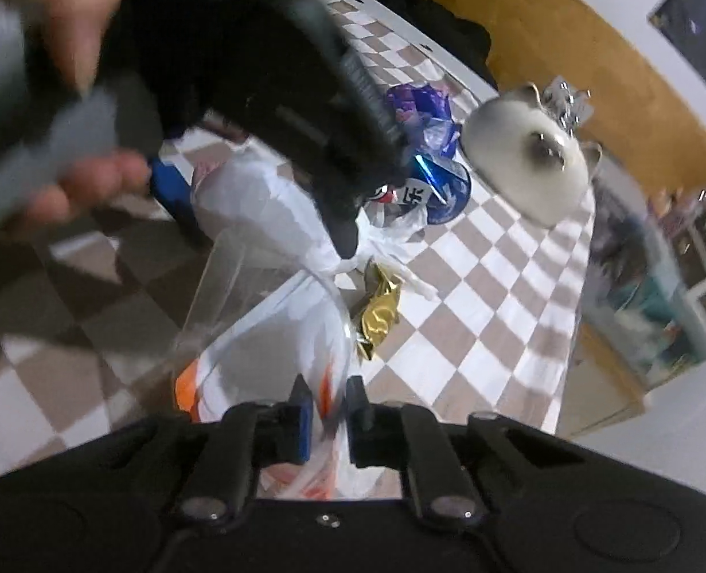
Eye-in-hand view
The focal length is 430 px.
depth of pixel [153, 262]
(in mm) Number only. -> 212
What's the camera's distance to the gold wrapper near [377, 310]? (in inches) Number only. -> 9.7
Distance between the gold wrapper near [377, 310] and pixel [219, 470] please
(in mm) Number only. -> 186
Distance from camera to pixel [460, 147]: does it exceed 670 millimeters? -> No.
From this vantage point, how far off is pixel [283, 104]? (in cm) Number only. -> 12.3
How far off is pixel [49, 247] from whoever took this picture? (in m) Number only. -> 0.182
